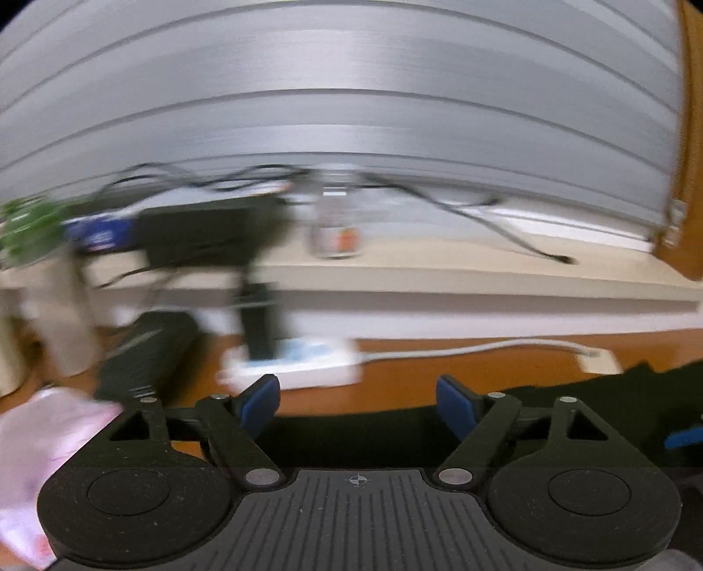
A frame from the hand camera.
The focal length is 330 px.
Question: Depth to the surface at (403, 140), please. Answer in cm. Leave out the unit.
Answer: 33.8

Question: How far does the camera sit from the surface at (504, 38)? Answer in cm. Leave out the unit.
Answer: 27.0

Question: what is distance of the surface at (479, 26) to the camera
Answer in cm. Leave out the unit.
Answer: 26.4

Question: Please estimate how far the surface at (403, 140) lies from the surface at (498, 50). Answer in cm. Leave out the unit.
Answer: 17.0

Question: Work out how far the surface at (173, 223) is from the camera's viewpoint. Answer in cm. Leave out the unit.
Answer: 25.0

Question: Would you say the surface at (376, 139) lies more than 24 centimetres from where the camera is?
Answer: yes

